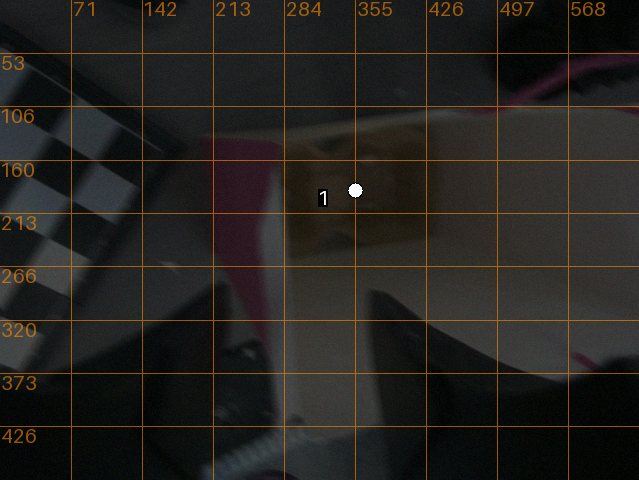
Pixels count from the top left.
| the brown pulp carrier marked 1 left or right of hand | right |
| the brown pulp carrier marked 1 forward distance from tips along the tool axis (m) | 0.219 |
